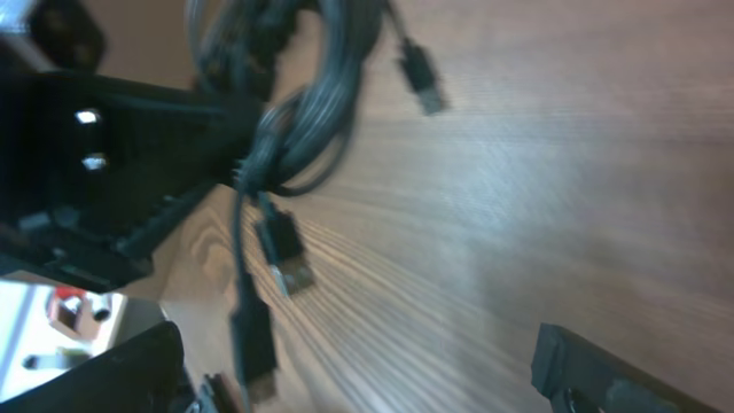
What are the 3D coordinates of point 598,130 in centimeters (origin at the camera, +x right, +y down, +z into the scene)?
(13.1, -4.2, 20.6)

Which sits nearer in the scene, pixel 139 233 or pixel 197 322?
pixel 139 233

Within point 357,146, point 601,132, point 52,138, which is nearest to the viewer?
point 52,138

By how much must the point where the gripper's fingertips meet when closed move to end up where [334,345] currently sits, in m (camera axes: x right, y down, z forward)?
(-0.025, 0.088, 0.231)

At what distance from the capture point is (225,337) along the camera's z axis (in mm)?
499

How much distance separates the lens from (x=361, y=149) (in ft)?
1.22

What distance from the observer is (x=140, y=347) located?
0.08 metres

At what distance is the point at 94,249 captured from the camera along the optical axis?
13.5 centimetres

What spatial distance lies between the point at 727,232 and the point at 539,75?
0.14 m

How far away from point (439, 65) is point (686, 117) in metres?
0.18

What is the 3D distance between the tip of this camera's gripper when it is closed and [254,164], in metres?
0.07

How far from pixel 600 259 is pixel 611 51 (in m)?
0.12

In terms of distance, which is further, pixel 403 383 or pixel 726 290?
pixel 403 383

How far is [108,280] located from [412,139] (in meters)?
0.24

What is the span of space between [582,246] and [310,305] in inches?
9.97

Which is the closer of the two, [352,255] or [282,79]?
[352,255]

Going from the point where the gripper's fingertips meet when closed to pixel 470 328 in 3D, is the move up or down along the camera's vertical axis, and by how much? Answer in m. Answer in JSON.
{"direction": "down", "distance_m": 0.043}

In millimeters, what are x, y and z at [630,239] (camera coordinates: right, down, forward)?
(131, 17, 181)

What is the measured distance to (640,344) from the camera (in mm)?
167

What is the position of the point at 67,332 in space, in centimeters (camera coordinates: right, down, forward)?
(-131.1, 56.0, 162.9)

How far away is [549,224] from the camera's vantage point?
0.697 ft

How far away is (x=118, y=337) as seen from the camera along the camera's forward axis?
167.2 centimetres

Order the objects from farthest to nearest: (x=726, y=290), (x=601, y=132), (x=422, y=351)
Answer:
(x=422, y=351), (x=601, y=132), (x=726, y=290)

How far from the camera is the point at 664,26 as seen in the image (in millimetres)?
194

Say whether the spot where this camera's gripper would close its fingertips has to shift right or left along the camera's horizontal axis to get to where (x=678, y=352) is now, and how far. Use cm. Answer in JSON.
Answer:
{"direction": "right", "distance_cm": 13.5}

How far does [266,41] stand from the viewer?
0.16m

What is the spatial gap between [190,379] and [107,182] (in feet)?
1.74
